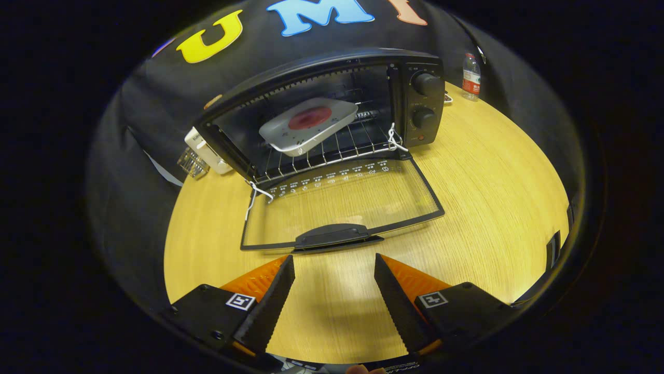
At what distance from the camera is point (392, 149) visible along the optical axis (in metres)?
0.226

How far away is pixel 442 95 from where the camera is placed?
157mm

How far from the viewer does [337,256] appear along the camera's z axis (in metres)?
0.199

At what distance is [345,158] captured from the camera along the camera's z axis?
0.245 metres

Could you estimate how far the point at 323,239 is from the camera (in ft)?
0.601

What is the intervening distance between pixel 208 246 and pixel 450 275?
1.442 feet

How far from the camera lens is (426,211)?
8.01 inches

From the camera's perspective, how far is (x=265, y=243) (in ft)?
0.761

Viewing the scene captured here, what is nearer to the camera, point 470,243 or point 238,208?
point 470,243

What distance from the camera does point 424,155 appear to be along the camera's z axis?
27.3 centimetres

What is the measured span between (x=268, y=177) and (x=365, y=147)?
163 mm

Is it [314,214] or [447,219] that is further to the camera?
[314,214]

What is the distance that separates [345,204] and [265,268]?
157 millimetres

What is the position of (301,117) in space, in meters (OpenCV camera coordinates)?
(-0.065, -0.150, 0.272)

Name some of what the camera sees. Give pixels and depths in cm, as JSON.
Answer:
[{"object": "door handle", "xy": [337, 236], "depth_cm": 18.2}]

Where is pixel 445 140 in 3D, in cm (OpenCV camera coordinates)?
(22.9, -11.7, 28.2)

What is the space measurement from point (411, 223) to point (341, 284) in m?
0.119
